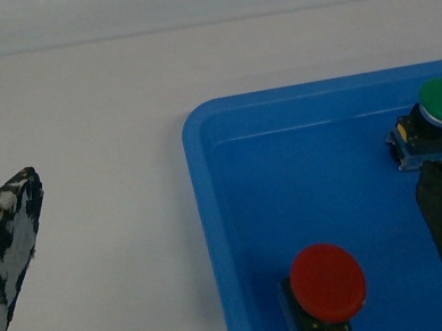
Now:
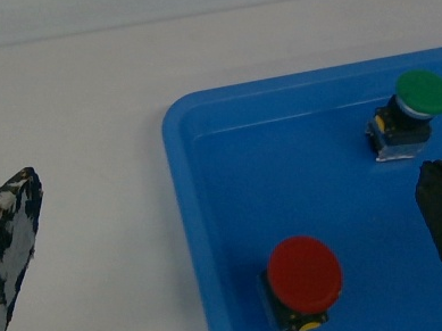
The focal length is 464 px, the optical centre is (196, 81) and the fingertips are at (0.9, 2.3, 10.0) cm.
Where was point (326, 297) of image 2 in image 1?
[350, 306]
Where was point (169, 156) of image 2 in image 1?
[190, 162]
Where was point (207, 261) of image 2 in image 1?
[228, 267]
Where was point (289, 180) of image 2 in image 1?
[310, 188]
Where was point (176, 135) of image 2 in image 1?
[197, 142]
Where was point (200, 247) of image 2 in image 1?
[220, 253]
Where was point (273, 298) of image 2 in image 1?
[295, 306]
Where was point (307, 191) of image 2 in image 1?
[328, 199]
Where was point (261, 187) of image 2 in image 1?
[283, 194]
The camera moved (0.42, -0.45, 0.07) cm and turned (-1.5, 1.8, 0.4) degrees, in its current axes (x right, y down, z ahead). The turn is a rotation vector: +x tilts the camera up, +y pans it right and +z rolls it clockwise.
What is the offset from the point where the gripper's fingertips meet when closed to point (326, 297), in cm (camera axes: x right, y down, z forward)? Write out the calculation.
In image 1: (350, 306)
Lens distortion: small
With the camera's turn undone = (350, 306) rotated by (1.5, -1.8, -0.4) degrees = (334, 288)
Shift in y = 288 − 297 = -9 px, too small to triangulate
Estimated depth ≈ 22.8 cm
Right of the camera = (x − centre x) × depth ÷ focal length = (326 − 196) × 22.8 ÷ 464 = 6.4 cm
Down from the camera = (y − centre y) × depth ÷ focal length = (297 − 81) × 22.8 ÷ 464 = 10.6 cm
From the fingertips = (right, down, depth) − fingertips = (6.4, 10.6, 22.8) − (0.9, 2.3, 10.0) = (5.5, 8.3, 12.8) cm
If I closed now, would that point be between the fingertips? no
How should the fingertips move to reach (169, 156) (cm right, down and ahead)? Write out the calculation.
In image 1: (190, 162)
Lens distortion: small
With the camera's turn undone = (190, 162) rotated by (1.5, -1.8, -0.4) degrees = (176, 150)
Shift in x = 176 − 169 = 7 px, too small to triangulate
Estimated depth ≈ 33.2 cm
Right of the camera = (x − centre x) × depth ÷ focal length = (169 − 196) × 33.2 ÷ 464 = -1.9 cm
Down from the camera = (y − centre y) × depth ÷ focal length = (156 − 81) × 33.2 ÷ 464 = 5.4 cm
From the fingertips = (right, down, depth) − fingertips = (-1.9, 5.4, 33.2) − (0.9, 2.3, 10.0) = (-2.8, 3.1, 23.2) cm
If I closed now, would that point be between the fingertips? no
